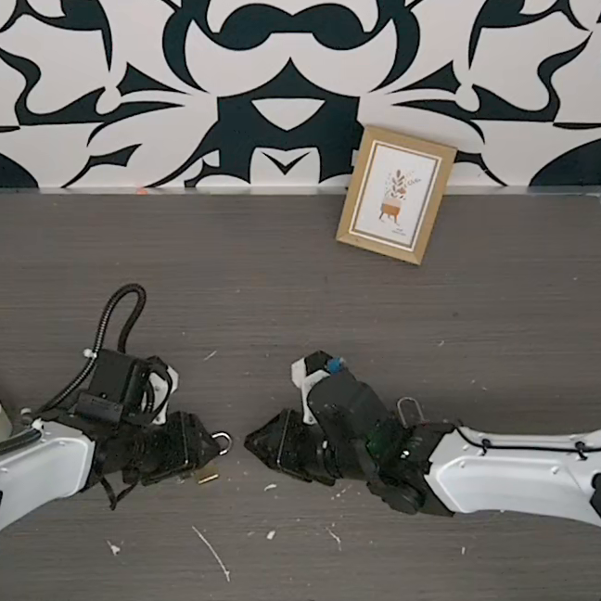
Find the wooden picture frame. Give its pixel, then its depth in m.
(392, 185), 1.118 m
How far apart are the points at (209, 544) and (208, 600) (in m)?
0.06
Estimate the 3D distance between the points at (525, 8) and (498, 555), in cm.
75.6
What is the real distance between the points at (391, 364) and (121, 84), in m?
0.60
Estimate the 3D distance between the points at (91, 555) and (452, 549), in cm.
44.0
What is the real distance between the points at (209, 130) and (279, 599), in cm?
72.9
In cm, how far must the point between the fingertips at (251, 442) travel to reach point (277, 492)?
8.1
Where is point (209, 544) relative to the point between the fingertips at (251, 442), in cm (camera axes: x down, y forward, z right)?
12.2, -1.3, -5.2
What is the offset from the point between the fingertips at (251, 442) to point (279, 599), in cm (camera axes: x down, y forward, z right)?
17.0, -5.4, 3.3
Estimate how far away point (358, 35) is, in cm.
105.8
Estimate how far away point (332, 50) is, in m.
1.09
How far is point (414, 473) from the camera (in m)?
0.65
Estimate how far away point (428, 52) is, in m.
1.09
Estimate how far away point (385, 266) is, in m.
1.14
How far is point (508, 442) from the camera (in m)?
0.59
